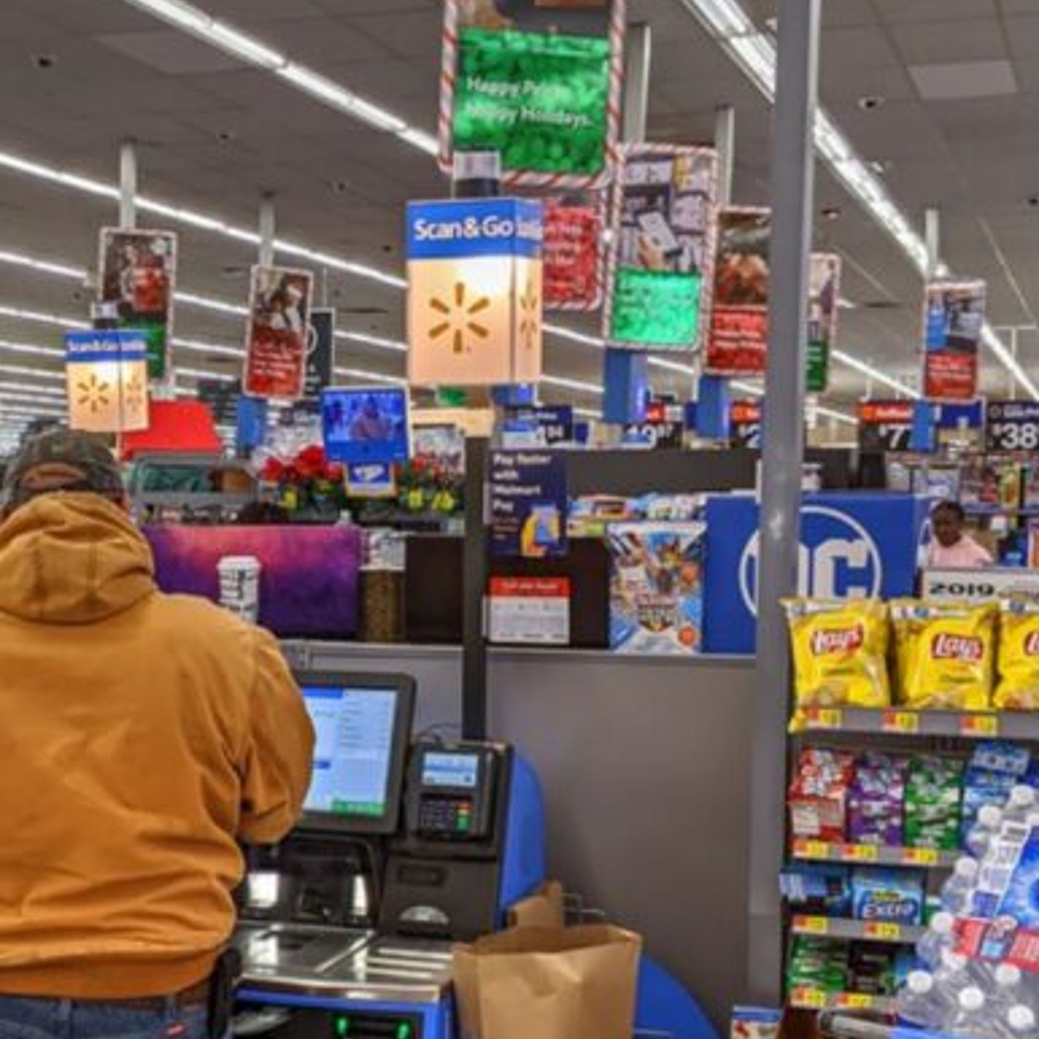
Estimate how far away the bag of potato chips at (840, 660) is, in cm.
365.8
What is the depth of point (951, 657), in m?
3.59
